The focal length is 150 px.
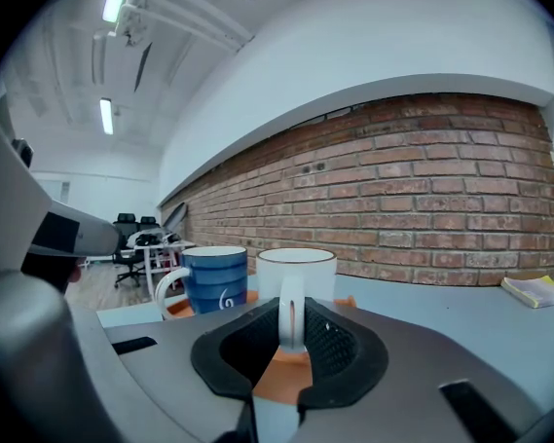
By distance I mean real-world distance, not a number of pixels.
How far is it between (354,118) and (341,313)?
680 millimetres

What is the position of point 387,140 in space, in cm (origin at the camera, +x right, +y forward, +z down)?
(38.5, 40.3, -29.3)

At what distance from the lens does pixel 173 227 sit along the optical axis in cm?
155.4

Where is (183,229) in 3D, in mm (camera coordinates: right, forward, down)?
(-1244, 1807, 94)

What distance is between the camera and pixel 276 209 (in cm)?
73.1

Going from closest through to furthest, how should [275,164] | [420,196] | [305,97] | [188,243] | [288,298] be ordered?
[288,298]
[420,196]
[305,97]
[275,164]
[188,243]

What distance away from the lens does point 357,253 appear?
46.8cm

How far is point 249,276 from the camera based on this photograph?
52.4 centimetres

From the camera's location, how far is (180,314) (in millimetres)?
162

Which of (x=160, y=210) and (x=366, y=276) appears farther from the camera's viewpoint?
(x=160, y=210)

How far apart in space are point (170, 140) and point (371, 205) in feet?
12.163

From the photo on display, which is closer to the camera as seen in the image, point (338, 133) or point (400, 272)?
point (400, 272)

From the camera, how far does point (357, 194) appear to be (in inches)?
18.83

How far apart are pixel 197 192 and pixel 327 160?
55.69 inches

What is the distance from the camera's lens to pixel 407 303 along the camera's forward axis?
24.8 centimetres

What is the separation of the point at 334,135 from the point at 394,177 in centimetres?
29.8

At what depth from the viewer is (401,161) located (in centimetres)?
37.7

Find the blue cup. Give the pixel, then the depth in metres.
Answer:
(212, 280), 0.133 metres
